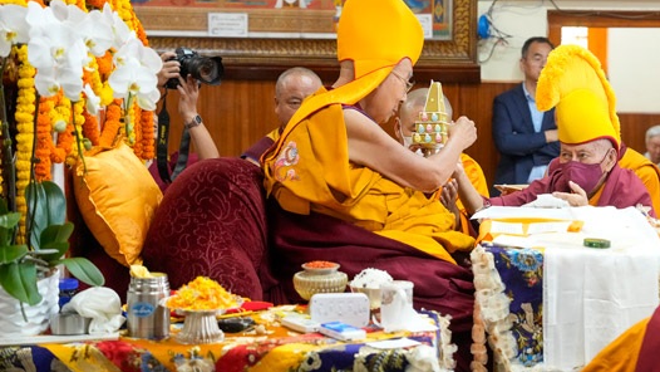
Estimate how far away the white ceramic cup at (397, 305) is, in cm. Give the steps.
Edges: (397, 280), (397, 330)
Real size ~ 13.5 cm
Size in the image = 330 - 280 = 50 px
Focal length ~ 1200 px
Depth = focal length * real size / size in the image = 1200 * 13.5 / 50 = 324.0 cm
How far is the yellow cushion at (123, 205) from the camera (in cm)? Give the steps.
Edges: (122, 143), (122, 265)
Real size ~ 39.2 cm
Size in the image = 265 - 143 = 122 px
Depth = focal length * real size / size in the image = 1200 * 39.2 / 122 = 385.6 cm
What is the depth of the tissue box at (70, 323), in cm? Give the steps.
Edges: (50, 324), (90, 323)
Real size ~ 10.5 cm
Size in the image = sqrt((90 - 50)**2 + (324 - 323)**2) = 40 px
Depth = focal length * real size / size in the image = 1200 * 10.5 / 40 = 315.0 cm
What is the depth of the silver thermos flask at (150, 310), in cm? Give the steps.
Edges: (148, 271), (148, 340)
Real size ~ 17.8 cm
Size in the image = 340 - 271 = 69 px
Depth = focal length * real size / size in the image = 1200 * 17.8 / 69 = 309.6 cm
